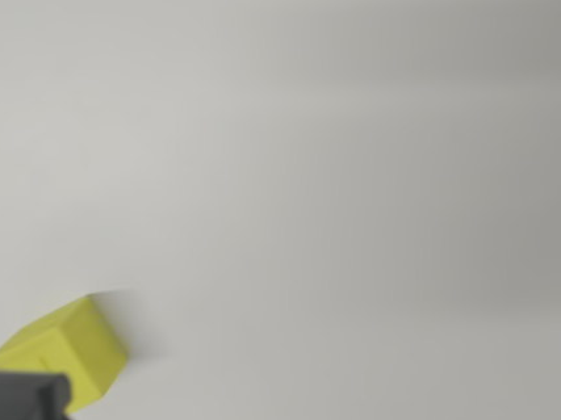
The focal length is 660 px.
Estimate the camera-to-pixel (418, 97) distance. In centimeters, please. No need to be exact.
Approx. 42 centimetres.
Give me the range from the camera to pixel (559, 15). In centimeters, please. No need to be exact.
Approx. 40 centimetres.
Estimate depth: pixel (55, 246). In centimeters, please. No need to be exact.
Approx. 45 centimetres.
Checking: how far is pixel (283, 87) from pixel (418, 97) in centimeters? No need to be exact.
Approx. 9 centimetres.
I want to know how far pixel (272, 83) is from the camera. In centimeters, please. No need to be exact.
Approx. 42 centimetres.
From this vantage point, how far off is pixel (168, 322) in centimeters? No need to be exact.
Approx. 46 centimetres.
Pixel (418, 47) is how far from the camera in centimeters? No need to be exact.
Approx. 41 centimetres.
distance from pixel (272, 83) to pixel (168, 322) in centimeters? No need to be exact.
Approx. 18 centimetres.
